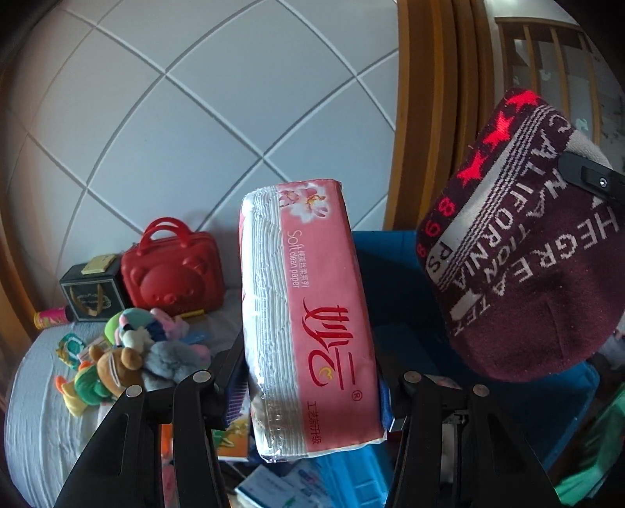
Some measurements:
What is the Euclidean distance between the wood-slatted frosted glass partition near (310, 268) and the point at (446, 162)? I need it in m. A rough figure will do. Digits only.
not visible

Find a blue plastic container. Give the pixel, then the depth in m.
(395, 274), 0.61 metres

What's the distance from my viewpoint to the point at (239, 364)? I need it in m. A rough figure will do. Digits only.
0.08

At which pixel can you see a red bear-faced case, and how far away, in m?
(172, 270), 0.57 metres

